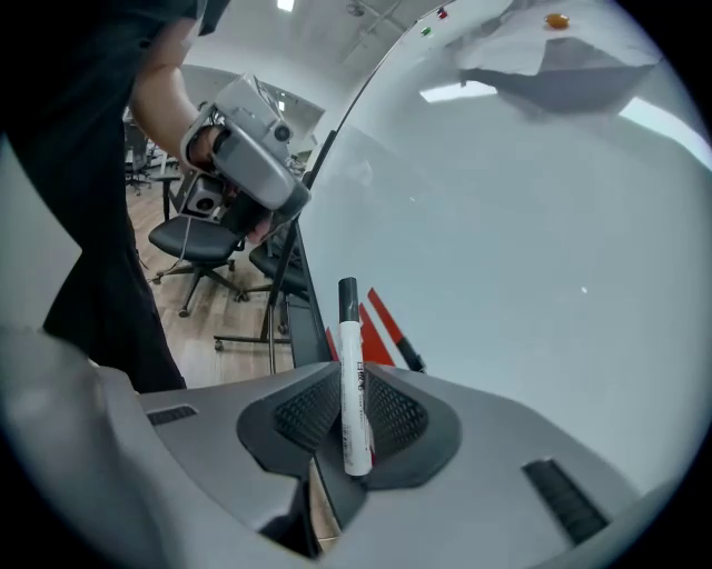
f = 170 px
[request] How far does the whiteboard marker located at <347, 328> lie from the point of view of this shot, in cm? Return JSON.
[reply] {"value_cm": 11.5}
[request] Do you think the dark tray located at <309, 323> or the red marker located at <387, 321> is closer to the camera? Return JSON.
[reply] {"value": "red marker"}
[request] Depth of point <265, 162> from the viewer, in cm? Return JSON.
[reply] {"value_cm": 8.2}
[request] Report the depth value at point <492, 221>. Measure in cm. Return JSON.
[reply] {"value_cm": 7.9}
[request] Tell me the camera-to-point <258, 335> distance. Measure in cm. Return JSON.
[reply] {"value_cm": 100.4}
